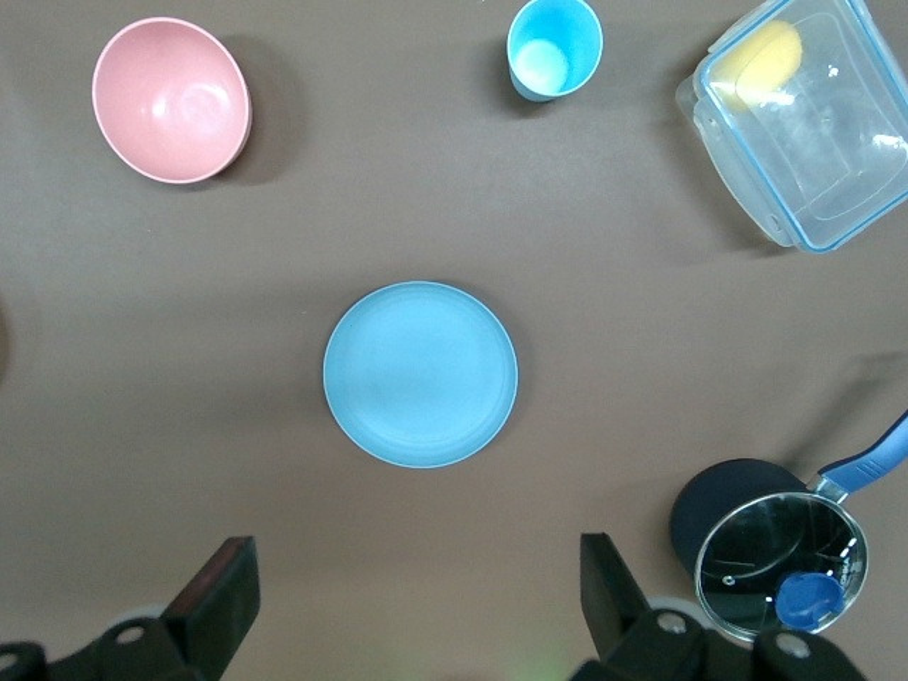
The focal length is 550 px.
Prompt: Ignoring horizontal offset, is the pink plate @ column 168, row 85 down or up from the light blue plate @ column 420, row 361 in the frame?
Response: Up

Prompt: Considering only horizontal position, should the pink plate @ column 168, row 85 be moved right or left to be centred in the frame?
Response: Right

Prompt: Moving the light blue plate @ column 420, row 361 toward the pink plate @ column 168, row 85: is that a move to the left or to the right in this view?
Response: Left

